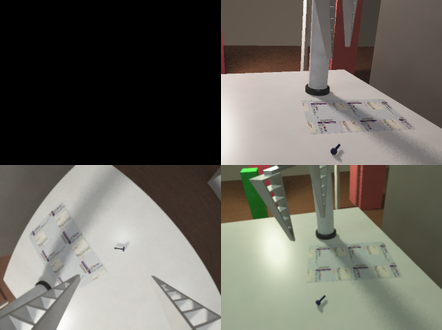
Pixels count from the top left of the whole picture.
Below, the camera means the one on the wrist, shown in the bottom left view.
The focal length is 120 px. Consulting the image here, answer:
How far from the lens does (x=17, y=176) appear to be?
0.317 metres

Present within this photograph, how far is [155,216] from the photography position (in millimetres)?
345

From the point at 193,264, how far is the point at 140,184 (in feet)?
2.719

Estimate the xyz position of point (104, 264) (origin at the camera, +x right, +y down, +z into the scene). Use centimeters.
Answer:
(-2.2, 5.5, 38.3)

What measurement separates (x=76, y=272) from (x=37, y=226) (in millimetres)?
241

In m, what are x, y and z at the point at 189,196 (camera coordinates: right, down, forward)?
(0.733, -0.480, 0.850)

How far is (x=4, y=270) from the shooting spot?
1228mm

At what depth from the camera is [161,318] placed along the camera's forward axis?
0.385 m

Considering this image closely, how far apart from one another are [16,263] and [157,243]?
0.620 m

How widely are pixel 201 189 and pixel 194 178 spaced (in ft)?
0.435

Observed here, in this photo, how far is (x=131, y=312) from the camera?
395 millimetres

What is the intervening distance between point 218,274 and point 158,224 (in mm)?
1234

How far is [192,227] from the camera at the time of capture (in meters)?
0.883

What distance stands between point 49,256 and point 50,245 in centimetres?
4.4

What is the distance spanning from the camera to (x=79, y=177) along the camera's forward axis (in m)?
0.357

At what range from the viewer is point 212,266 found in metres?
0.892

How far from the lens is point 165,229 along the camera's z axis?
13.62 inches

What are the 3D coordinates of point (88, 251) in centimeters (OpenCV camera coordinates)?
(-7.2, 1.4, 38.4)
